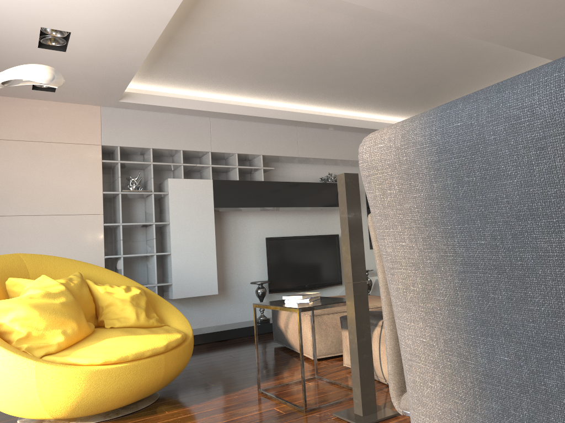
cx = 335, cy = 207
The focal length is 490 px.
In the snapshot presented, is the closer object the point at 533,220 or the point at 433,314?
the point at 533,220

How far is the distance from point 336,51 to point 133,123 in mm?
2276

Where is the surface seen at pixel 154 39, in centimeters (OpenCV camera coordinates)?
(-132, -123, 355)

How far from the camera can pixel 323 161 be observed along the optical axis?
6524mm

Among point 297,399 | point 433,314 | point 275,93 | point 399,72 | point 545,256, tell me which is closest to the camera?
point 545,256

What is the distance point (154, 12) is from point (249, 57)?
132 cm

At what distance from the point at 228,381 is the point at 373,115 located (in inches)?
167

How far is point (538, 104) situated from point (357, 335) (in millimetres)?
2291

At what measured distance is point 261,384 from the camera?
330 cm

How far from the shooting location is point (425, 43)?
14.5ft

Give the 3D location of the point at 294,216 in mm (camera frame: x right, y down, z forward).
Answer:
(-551, 126, 6444)

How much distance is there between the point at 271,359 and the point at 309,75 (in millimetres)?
2805

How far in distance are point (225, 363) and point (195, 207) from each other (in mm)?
1921

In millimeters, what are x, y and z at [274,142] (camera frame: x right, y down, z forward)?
(-755, -786, 5975)

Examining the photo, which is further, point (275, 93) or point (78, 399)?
point (275, 93)

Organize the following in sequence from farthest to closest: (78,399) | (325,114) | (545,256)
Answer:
1. (325,114)
2. (78,399)
3. (545,256)

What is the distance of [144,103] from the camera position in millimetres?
4939

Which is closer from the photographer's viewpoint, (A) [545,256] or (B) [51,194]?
(A) [545,256]

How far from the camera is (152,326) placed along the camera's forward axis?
11.1 ft

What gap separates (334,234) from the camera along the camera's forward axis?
267 inches

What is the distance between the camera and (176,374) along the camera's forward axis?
3.14 meters

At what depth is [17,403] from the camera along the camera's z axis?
7.93 feet

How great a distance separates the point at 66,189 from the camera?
4.64 metres
